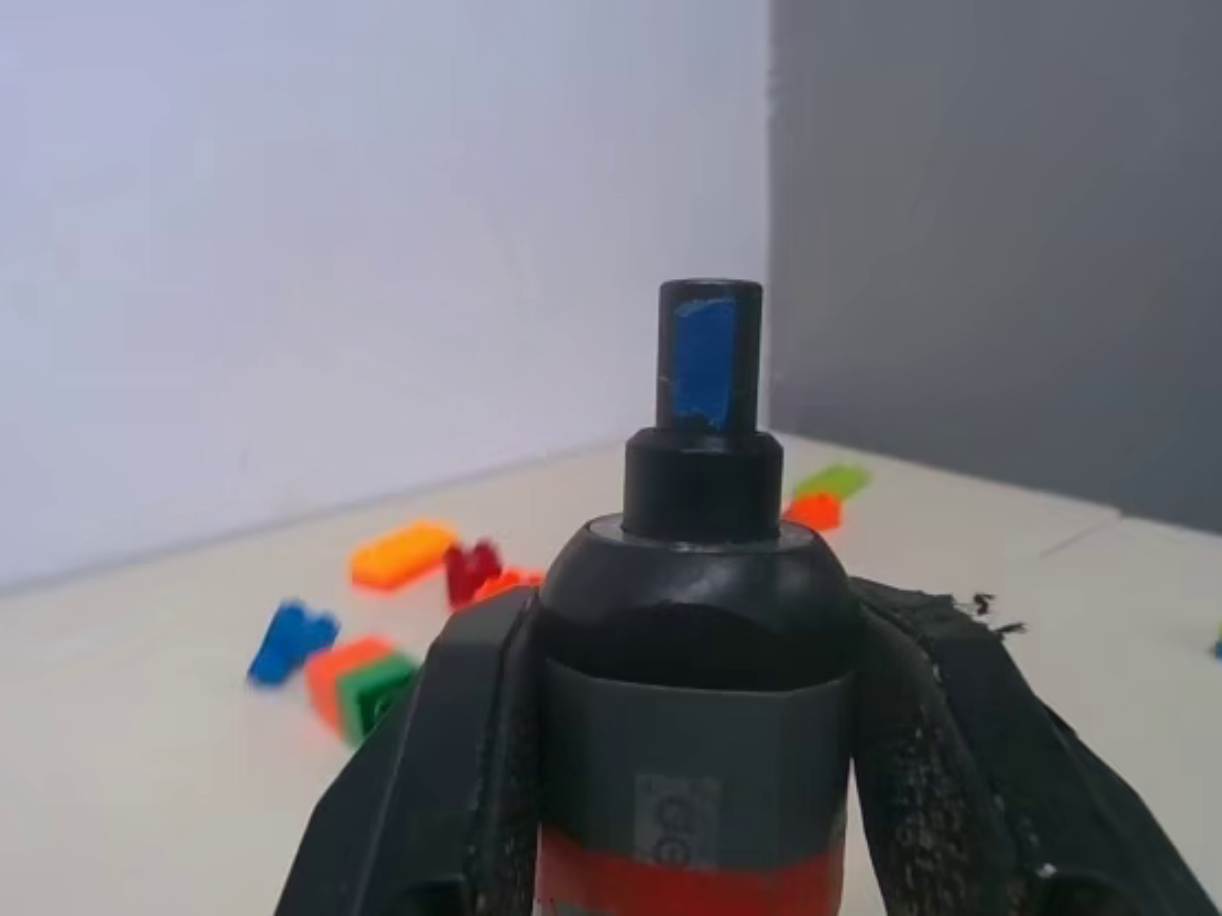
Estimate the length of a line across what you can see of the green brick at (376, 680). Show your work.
Physical size: about 3.5 cm
Endpoints: (342, 720), (400, 654)
Apparent size = sqrt((400 - 342)^2 + (720 - 654)^2) = 88 px
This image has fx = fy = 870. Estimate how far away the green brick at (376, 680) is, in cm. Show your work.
Distance from the camera = focal length * physical size / apparent size = 870 * 3.5 / 88 = 34.6 cm
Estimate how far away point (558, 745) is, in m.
0.09
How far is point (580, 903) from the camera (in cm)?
9.0
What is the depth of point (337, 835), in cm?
6.4
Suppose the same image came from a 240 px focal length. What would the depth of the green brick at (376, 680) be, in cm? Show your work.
Distance from the camera = focal length * physical size / apparent size = 240 * 3.5 / 88 = 9.5 cm
